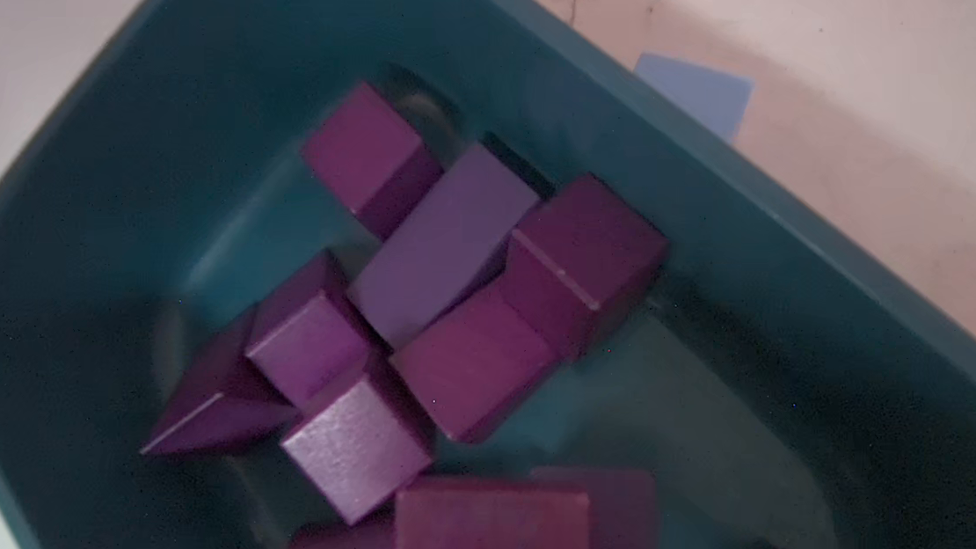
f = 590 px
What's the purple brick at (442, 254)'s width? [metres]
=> About 0.031 m.
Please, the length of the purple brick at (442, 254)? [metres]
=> Somewhere around 0.061 m.
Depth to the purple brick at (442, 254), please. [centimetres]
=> Close to 17.9 cm.
